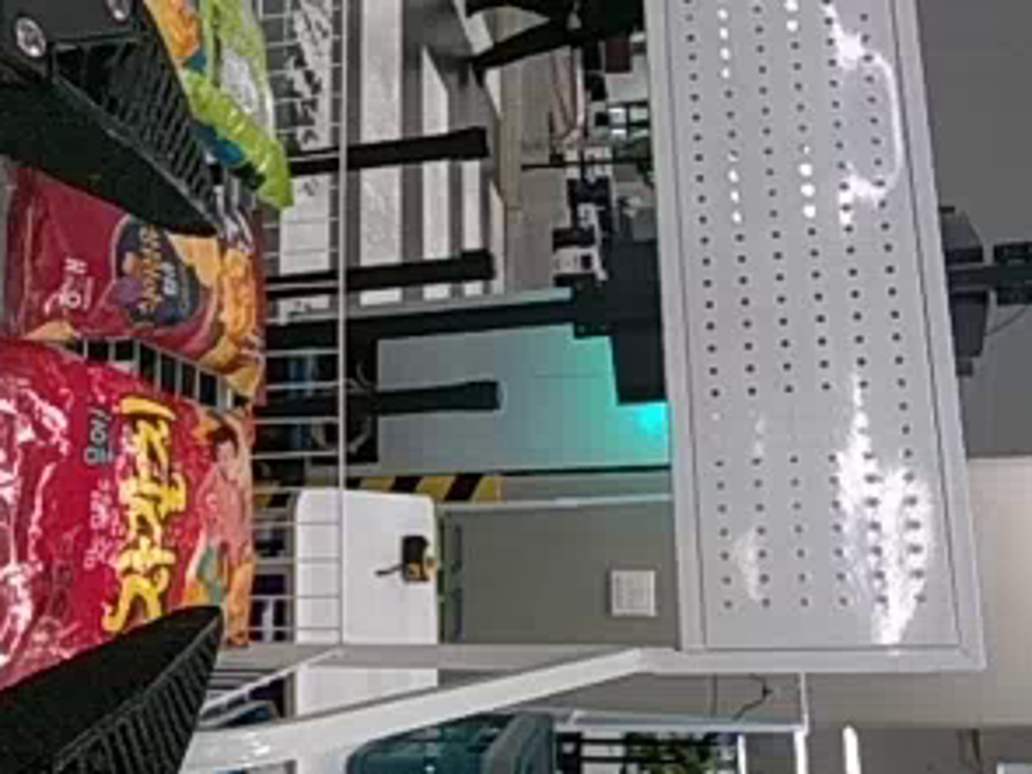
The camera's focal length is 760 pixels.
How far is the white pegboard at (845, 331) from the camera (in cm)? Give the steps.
Real span: about 18.8 cm
Endpoints: (669, 342), (945, 326)
Apparent span = sqrt((945 - 669)^2 + (342 - 326)^2) = 276 px
Depth = focal length * real span / apparent span = 760 * 18.8 / 276 = 51.8 cm
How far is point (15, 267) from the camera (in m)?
0.353
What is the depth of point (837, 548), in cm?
50.9
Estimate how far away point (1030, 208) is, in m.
2.720
